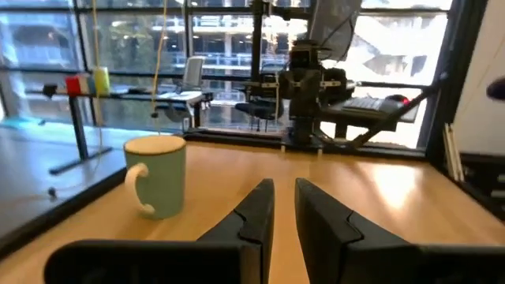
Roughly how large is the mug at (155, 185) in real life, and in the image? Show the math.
True size ≈ 13.5 cm
Endpoints: (155, 136), (155, 218)
Size in the image = 218 − 136 = 82 px
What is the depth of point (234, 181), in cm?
55.9
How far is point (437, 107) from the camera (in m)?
0.66
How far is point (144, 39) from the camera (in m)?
3.41
